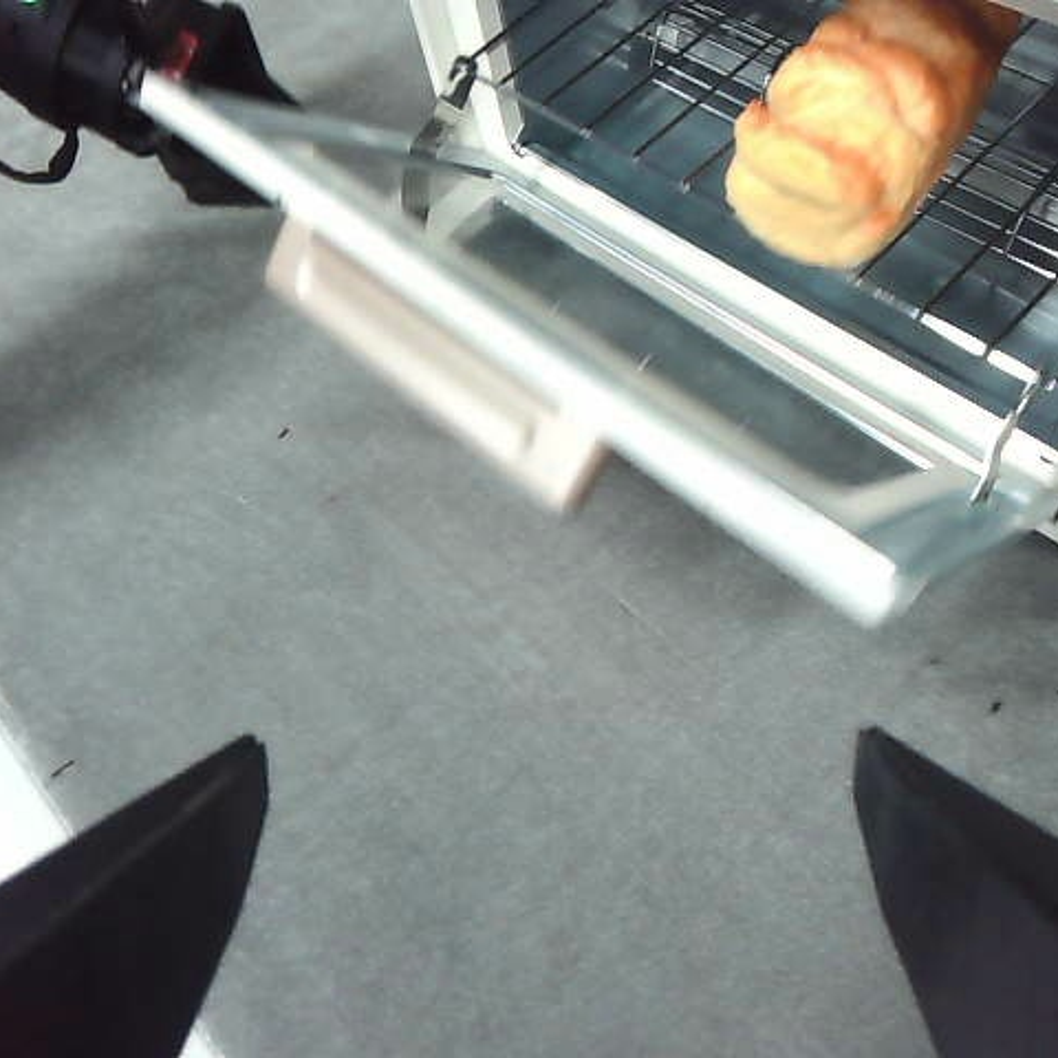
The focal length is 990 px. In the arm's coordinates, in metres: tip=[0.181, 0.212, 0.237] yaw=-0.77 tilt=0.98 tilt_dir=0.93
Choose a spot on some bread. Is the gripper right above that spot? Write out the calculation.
Bread: at (867, 109)
Going straight down, the gripper lands at: (688, 1025)
Offset right in the picture ≈ 0.077 m
Offset up in the picture ≈ 0.225 m
Picture right, in the arm's axes = (cos(yaw), sin(yaw)) = (cos(-0.77), sin(-0.77)) = (0.718, -0.696)
Picture up, in the arm's axes = (-sin(yaw), cos(yaw)) = (0.696, 0.718)
Move = offset right × picture right + offset up × picture up = 0.077 × (0.718, -0.696) + 0.225 × (0.696, 0.718) = (0.212, 0.108) m
Goal = tip + move = (0.181, 0.212) + (0.212, 0.108) = (0.393, 0.320) m
Length of the move = √(0.212² + 0.108²) = 0.238 m
Lined up (within 0.02 m)? 0.238 ≥ 0.02, so no
